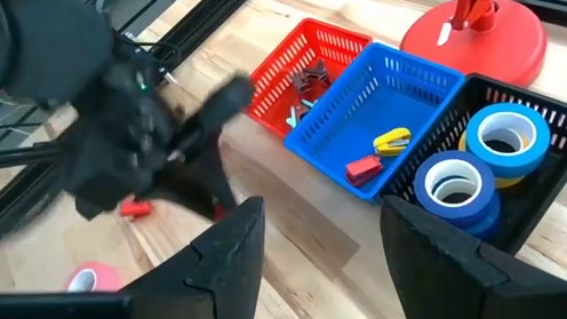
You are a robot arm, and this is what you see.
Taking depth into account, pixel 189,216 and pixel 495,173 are 34.3 cm apart.
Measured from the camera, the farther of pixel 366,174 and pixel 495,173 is pixel 366,174.
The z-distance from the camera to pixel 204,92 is 57.9 cm.
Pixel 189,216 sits 46.8 cm from the camera.
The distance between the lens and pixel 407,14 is 48.5 cm.
